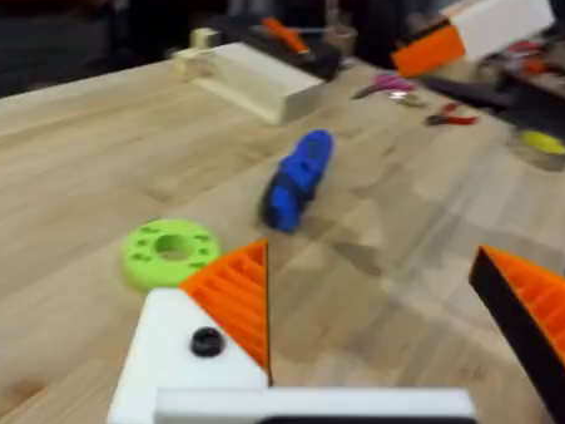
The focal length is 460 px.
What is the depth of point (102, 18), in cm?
330.8
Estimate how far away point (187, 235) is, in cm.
44.3
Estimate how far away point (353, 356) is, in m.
0.40
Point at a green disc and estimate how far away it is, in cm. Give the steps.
Pixel: (172, 247)
Edge pixels: (127, 276), (201, 227)
Span in pixels = √((201 - 127)² + (276 - 227)²) = 89 px
Actual span ≈ 8.7 cm
Distance from the camera = focal length · actual span / span in pixels = 460 · 8.7 / 89 = 45.0 cm
